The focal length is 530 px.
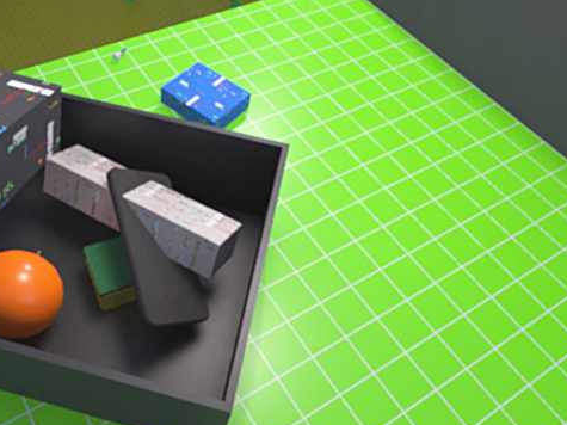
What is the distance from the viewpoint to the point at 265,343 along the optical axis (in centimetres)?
51.8

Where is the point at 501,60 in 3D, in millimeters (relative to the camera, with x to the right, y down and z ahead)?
(293, -207, 769)

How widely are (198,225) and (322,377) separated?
187 millimetres

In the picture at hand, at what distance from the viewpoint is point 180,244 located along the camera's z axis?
473mm

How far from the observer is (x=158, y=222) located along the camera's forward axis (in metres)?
0.473

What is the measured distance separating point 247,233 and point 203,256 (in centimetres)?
12.3

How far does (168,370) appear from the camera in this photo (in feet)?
1.572

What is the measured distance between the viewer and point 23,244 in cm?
52.4

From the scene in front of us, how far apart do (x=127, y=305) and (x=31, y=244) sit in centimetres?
12.6

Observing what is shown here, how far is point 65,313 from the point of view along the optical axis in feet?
1.607

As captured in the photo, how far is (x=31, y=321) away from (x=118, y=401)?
0.109 metres

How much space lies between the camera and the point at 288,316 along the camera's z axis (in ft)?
1.769

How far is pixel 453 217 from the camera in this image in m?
0.658

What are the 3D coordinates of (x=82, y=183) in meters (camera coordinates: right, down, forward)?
(-0.193, -0.028, 0.488)

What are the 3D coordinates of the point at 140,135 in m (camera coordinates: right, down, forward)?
(-0.147, -0.079, 0.527)

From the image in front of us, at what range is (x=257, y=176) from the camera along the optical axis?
54.9cm
